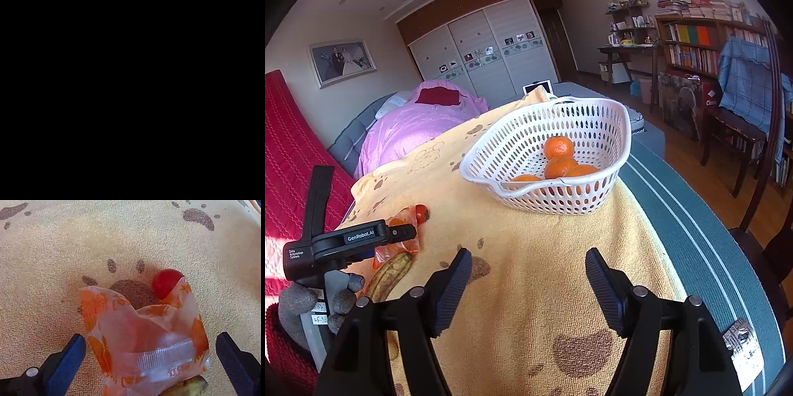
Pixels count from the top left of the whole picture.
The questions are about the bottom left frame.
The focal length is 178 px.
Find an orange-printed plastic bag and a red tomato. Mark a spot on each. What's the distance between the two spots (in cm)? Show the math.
Orange-printed plastic bag: at (144, 343), depth ≈ 8.5 cm
Red tomato: at (165, 282), depth ≈ 13.9 cm
Offset in the image plane ≈ 3.5 cm
Depth offset = 13.9 − 8.5 = 5.4 cm
Straight-line distance = √(offset in the image plane² + depth offset²) = √(3.5² + 5.4²) = 6.4 cm
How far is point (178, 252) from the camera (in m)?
0.182
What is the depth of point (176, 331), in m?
0.090
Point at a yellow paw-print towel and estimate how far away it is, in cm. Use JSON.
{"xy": [66, 225], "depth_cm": 15.7}
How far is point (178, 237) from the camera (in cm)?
19.1
